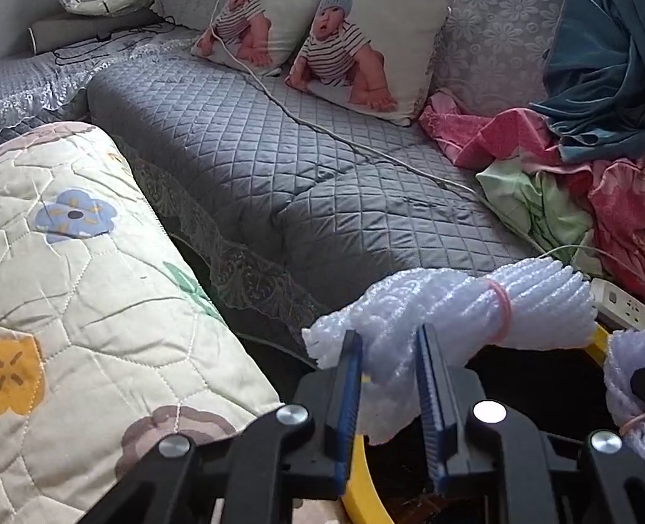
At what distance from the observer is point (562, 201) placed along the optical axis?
1.676ft

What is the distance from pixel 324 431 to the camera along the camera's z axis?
79mm

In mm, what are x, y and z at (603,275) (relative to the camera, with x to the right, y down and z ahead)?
(426, 26, 474)

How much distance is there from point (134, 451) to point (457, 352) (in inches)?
6.47

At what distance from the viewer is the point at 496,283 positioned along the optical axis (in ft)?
0.49

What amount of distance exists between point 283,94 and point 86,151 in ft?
2.05

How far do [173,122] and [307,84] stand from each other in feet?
1.25

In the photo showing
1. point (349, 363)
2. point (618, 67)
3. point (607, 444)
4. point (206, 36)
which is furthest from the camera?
point (206, 36)

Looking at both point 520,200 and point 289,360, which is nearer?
point 520,200

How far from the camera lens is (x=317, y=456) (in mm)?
73

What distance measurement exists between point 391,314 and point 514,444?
6.4 cm

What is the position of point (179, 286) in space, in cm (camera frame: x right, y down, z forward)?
(-11.6, 2.0, 29.6)

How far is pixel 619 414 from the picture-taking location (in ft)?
0.55

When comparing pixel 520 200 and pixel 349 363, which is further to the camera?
pixel 520 200

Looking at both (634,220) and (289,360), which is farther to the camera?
(289,360)

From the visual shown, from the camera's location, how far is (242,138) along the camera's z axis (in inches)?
26.68

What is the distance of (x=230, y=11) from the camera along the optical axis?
101.8 cm

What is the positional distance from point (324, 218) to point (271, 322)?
0.731 feet

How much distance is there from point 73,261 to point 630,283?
2.318ft

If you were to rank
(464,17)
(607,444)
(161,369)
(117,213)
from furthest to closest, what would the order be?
1. (464,17)
2. (117,213)
3. (161,369)
4. (607,444)

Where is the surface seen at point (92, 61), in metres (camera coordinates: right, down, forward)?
(-0.873, -0.694, 1.076)

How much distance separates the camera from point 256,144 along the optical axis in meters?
0.66

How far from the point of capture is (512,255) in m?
0.52
